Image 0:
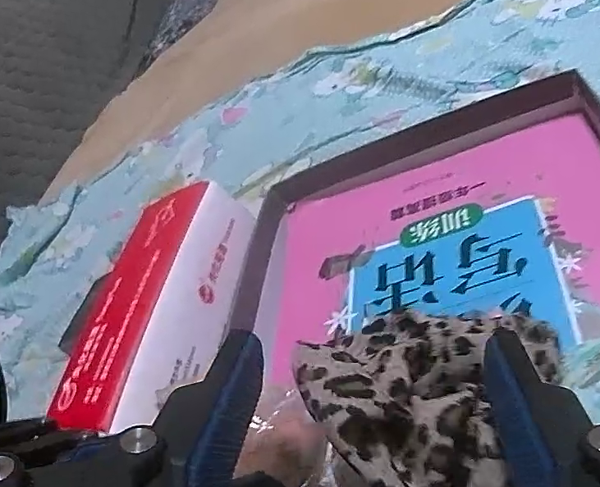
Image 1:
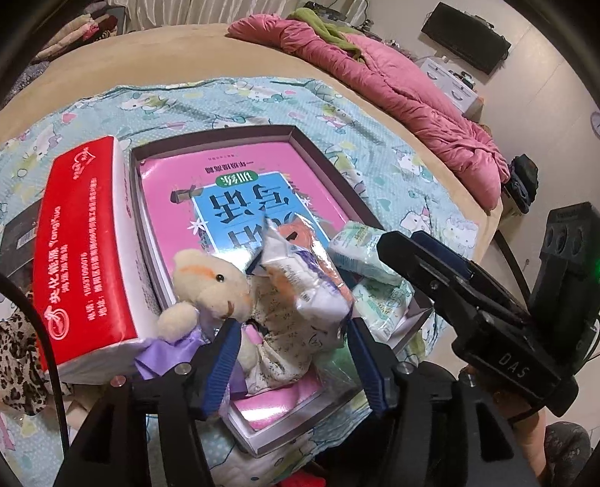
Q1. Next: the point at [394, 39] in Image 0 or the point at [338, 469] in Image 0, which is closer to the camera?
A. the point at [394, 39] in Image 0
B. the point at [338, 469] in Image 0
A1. B

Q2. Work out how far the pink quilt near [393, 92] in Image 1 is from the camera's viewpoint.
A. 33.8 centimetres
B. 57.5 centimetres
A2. B

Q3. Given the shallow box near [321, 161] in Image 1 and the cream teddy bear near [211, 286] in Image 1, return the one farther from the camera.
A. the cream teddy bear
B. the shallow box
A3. B

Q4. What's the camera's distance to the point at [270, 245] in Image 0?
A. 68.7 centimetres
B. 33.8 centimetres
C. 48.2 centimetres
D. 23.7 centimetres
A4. B

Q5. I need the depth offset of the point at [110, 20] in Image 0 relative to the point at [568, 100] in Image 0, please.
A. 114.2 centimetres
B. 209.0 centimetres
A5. A

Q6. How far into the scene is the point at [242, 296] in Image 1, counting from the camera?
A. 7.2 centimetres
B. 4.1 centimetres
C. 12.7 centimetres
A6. C

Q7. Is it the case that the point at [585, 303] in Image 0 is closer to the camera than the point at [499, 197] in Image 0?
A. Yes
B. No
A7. A

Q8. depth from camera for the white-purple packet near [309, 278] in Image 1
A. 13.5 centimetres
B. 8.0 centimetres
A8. A

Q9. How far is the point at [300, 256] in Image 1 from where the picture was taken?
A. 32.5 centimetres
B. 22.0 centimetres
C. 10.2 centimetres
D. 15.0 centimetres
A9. D

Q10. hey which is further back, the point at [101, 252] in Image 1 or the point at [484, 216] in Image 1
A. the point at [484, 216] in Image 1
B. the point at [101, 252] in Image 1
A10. A

